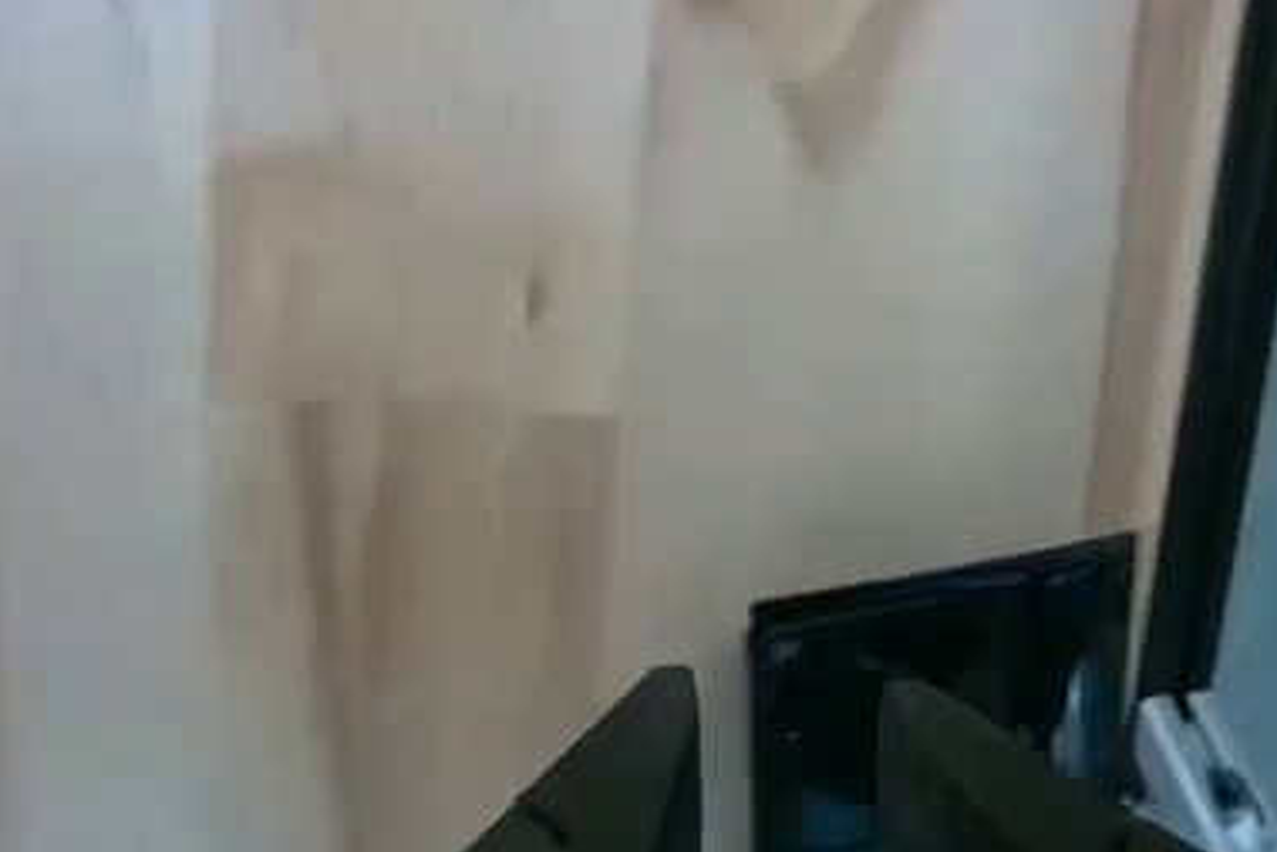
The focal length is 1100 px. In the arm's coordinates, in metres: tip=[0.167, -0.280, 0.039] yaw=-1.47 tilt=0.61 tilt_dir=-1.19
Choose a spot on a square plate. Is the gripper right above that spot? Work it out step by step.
Square plate: at (823, 762)
Going straight down, the gripper lands at: (656, 653)
Offset right in the image ≈ 0.021 m
Offset up in the image ≈ -0.017 m
Image right, in the arm's axes = (cos(yaw), sin(yaw)) = (cos(-1.47), sin(-1.47)) = (0.101, -0.995)
Image up, in the arm's axes = (-sin(yaw), cos(yaw)) = (0.995, 0.101)
Move = offset right * image right + offset up * image up = 0.021 * (0.101, -0.995) + (-0.017) * (0.995, 0.101) = (-0.015, -0.023) m
Goal = tip + move = (0.167, -0.280) + (-0.015, -0.023) = (0.152, -0.303) m
Length of the move = sqrt((-0.015)^2 + (-0.023)^2) = 0.027 m
Lined up (within 0.02 m)? 0.027 >= 0.02, so no
